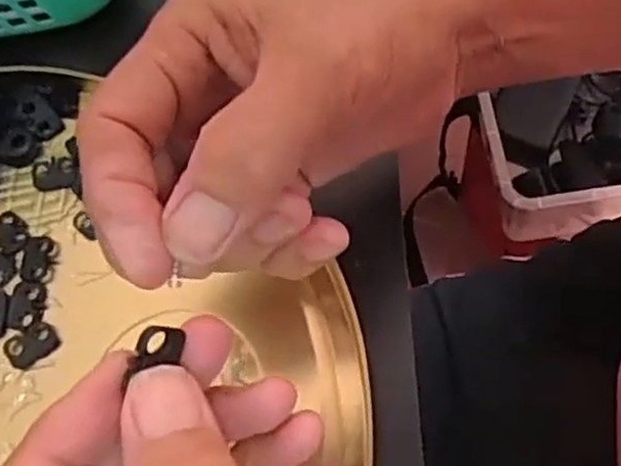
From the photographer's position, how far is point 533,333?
1.360 ft

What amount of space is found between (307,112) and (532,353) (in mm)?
289

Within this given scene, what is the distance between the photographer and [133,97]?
0.190m

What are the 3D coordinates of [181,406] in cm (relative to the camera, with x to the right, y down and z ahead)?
(-2.8, 3.8, 16.8)

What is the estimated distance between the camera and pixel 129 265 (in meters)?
0.175

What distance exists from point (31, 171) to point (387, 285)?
0.160 m

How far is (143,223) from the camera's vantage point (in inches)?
6.98

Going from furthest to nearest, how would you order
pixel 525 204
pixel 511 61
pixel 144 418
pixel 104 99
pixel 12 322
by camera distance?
pixel 525 204
pixel 12 322
pixel 511 61
pixel 104 99
pixel 144 418

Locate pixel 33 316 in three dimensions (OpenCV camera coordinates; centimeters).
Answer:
(-10.4, 3.1, 28.8)

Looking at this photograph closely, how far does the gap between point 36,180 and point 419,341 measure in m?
0.242

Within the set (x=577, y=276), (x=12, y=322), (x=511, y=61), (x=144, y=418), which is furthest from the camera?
(x=577, y=276)

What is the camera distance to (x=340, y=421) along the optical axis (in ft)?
0.883

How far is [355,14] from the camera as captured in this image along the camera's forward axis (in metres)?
0.192

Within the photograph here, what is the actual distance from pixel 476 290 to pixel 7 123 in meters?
0.276

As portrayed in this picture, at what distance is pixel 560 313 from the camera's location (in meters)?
0.417

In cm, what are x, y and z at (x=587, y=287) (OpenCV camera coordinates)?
(16.7, 3.3, 42.7)

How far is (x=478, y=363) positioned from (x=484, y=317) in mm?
27

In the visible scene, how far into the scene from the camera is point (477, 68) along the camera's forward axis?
240 mm

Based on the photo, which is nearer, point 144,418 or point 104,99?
point 144,418

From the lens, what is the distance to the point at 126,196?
18.0 centimetres

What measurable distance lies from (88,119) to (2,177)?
14.5cm

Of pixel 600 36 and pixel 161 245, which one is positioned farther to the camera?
pixel 600 36

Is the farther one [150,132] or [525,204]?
[525,204]
